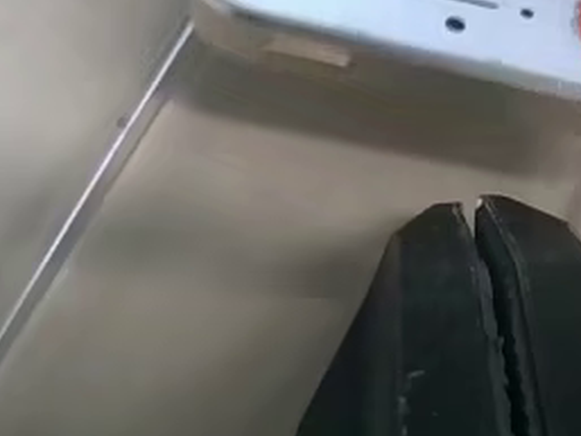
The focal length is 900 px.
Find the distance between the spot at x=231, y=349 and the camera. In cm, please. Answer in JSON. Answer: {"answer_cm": 9.6}
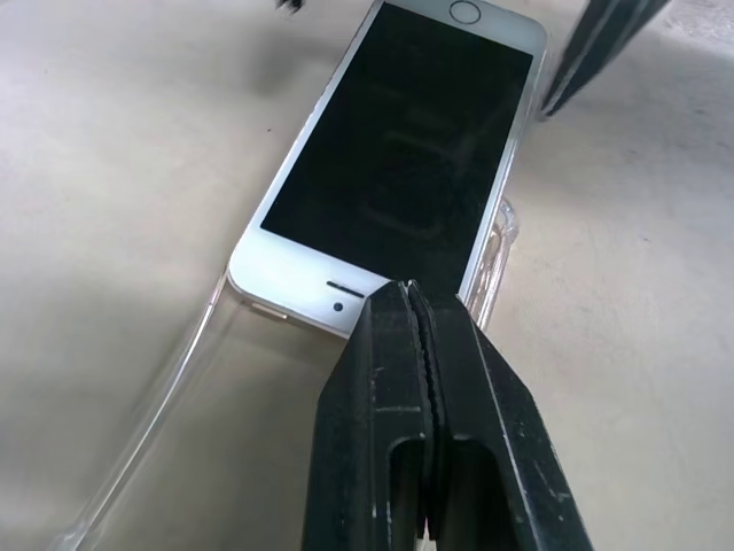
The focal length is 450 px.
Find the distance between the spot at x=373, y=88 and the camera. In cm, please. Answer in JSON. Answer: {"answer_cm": 13.2}
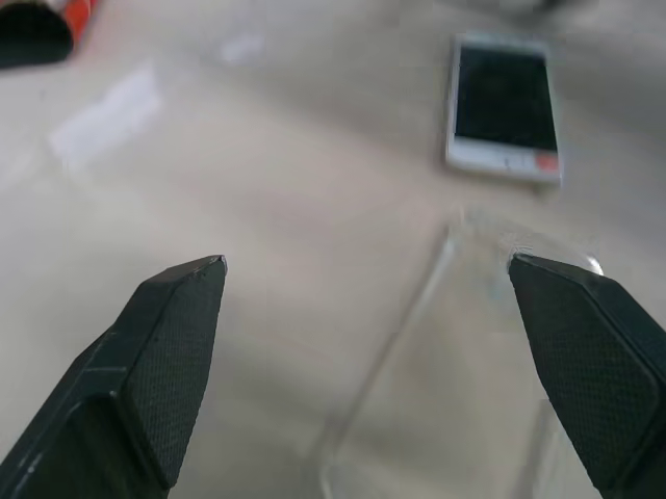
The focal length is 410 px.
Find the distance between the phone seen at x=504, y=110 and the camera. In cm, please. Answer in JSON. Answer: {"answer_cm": 20.8}
